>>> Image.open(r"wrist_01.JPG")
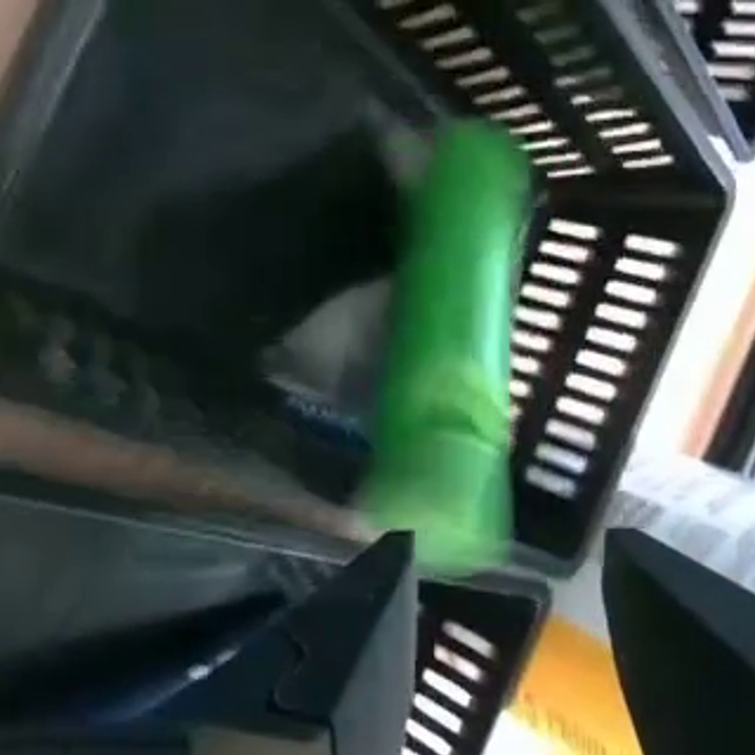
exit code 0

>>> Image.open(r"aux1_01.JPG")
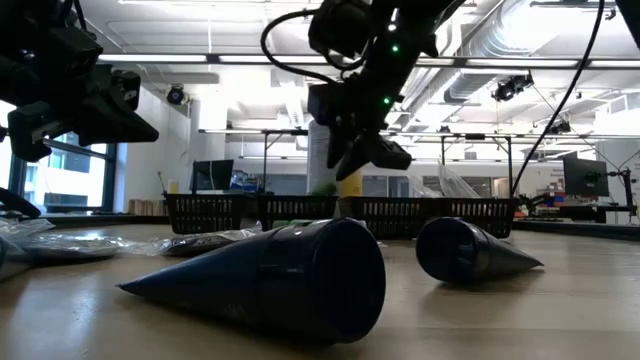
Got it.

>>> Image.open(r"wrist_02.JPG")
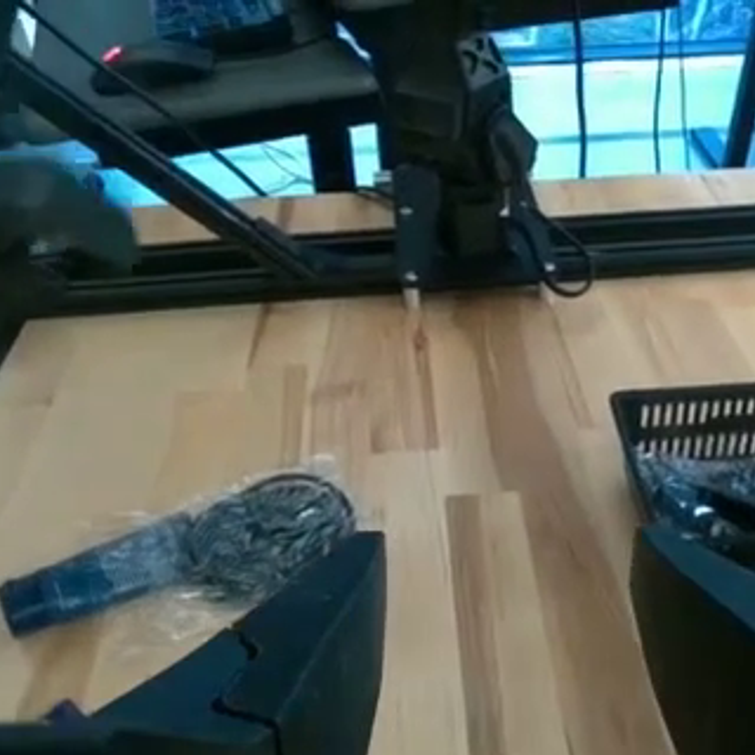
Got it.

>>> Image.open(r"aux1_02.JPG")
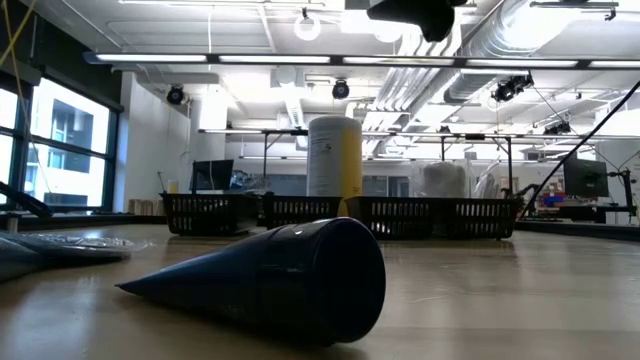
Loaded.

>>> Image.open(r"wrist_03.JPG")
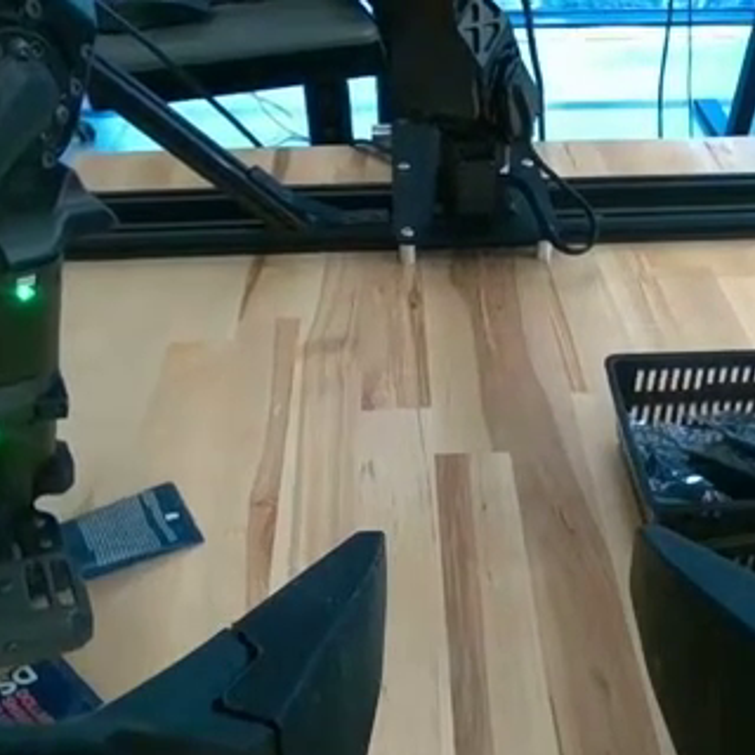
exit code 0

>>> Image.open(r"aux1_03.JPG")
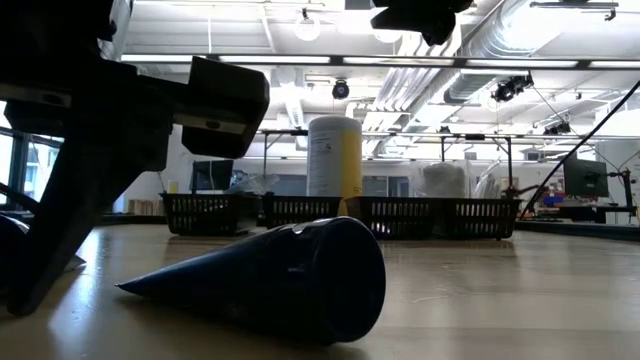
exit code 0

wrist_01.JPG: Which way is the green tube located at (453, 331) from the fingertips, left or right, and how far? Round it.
left by 0.01 m
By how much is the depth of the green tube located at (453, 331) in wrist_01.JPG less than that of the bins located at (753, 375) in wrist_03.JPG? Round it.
0.29 m
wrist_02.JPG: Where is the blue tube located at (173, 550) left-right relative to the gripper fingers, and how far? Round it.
left by 0.16 m
